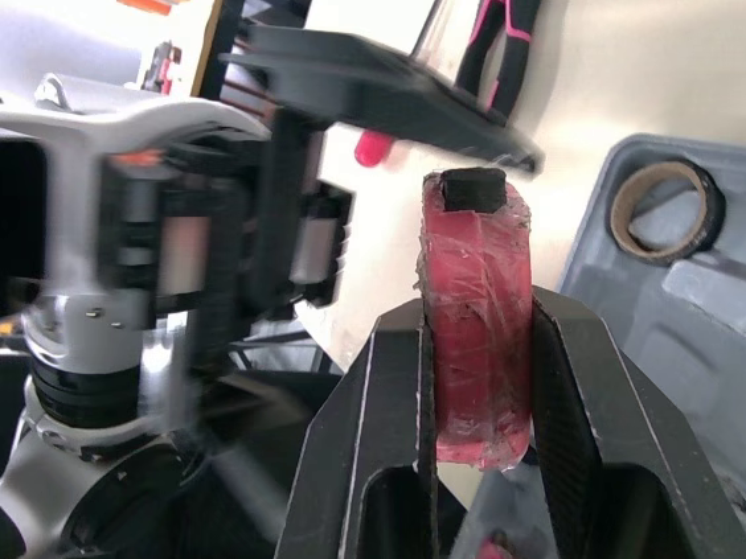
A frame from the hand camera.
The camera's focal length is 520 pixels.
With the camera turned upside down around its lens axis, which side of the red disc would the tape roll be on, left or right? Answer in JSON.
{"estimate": "left"}
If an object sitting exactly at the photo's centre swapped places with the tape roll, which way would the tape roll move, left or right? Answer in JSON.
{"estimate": "left"}
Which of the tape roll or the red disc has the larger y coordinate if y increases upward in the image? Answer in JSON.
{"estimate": "the tape roll"}
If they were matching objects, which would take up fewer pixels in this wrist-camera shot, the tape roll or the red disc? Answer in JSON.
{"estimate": "the tape roll"}
